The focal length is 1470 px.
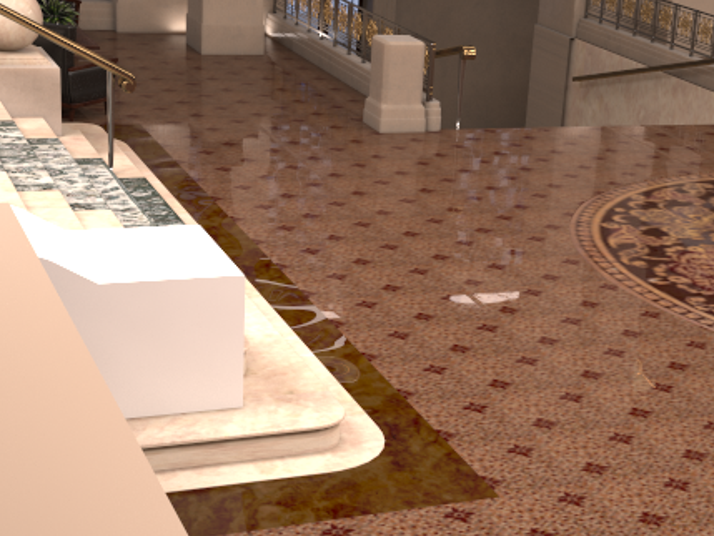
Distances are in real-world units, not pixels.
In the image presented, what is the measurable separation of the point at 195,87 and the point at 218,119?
137 centimetres

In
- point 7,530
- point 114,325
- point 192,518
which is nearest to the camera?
point 7,530

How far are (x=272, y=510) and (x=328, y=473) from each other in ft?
1.47

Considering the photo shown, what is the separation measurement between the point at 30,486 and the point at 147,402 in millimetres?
2483

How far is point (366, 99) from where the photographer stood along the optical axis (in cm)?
1374

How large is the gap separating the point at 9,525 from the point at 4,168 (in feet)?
16.1

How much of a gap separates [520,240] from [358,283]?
5.33 ft

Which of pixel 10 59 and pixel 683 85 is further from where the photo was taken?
pixel 683 85

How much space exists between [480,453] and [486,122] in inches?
827

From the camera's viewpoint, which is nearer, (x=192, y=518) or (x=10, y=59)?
(x=192, y=518)

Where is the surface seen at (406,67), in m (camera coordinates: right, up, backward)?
(0.46, 1.79, -13.36)

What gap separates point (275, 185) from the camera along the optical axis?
11506mm

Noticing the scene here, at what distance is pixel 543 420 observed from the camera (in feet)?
24.4

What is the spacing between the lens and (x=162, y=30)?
1763cm

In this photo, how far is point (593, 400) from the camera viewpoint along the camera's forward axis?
7.73 metres

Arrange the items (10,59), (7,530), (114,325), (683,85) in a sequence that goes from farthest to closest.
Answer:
(683,85) > (10,59) > (114,325) > (7,530)

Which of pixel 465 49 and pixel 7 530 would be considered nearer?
pixel 7 530

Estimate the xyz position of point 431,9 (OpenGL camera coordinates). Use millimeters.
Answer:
(1363, 4593, -26588)

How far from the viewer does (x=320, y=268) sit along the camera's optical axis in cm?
962

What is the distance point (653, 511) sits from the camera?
6514 mm

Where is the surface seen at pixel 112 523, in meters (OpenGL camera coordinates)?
(-0.69, -0.73, -4.21)

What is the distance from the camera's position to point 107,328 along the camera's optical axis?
6715mm

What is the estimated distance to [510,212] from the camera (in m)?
11.2
